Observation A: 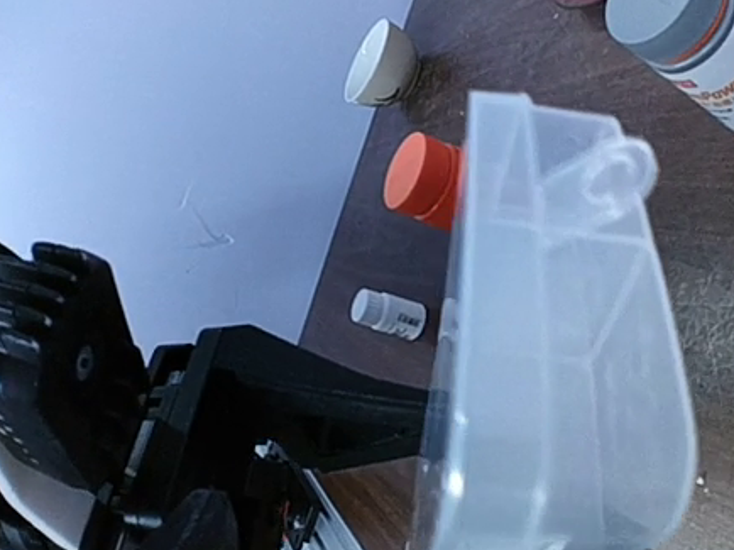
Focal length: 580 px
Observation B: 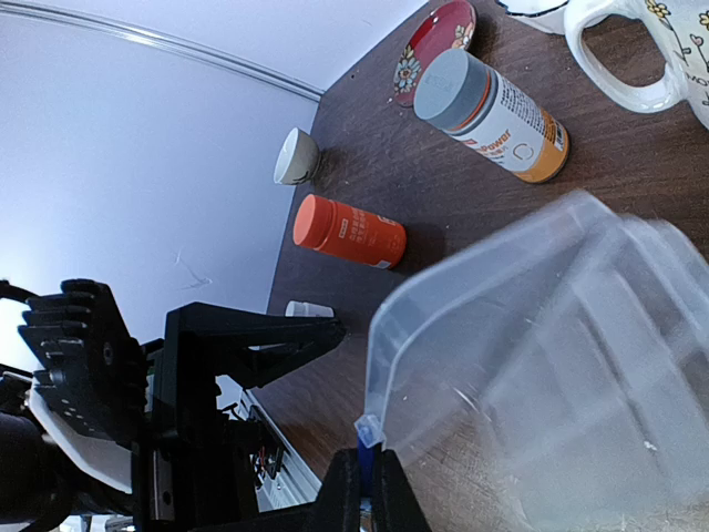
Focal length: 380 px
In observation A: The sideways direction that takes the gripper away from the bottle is left.
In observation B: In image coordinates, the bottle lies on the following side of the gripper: right.
